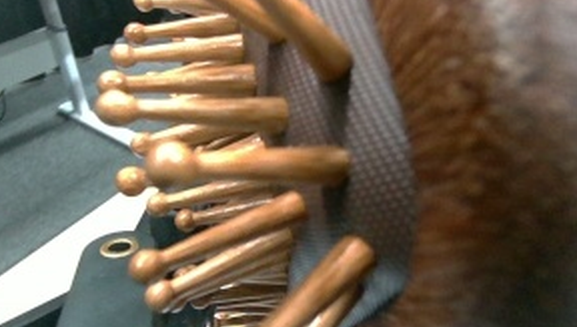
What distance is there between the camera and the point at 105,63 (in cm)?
223.1

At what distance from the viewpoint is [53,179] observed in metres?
1.50

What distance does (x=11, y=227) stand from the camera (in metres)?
1.30

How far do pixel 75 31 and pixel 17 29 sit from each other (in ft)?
1.33

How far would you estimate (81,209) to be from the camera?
1.39m

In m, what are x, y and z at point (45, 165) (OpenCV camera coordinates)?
(-0.906, 0.007, 1.565)

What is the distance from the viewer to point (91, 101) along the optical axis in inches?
74.92

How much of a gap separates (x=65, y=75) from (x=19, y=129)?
1.167 ft

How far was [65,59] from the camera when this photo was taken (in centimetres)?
158.2

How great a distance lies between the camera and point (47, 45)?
5.167 ft

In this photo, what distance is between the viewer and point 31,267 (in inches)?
16.79

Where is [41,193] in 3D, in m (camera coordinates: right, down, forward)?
(-0.852, 0.103, 1.441)

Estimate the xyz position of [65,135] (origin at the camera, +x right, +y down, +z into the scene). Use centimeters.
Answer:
(-91.5, -11.4, 173.6)

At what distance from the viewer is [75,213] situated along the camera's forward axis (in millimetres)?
1369

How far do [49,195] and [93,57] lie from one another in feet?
3.62
